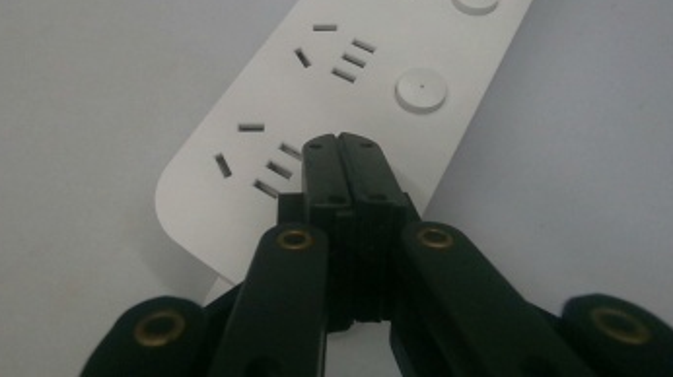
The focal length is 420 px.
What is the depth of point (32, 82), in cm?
17.2
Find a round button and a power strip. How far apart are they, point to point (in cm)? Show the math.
Round button: pixel (421, 84), depth ≈ 12.2 cm
Power strip: pixel (372, 67), depth ≈ 12.8 cm
Difference in the image plane ≈ 1.4 cm
Depth difference = 12.8 − 12.2 = 0.6 cm
Total distance = √(difference in the image plane² + depth difference²) = √(1.4² + 0.6²) = 1.5 cm
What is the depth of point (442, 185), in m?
0.144
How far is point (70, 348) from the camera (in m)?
0.127
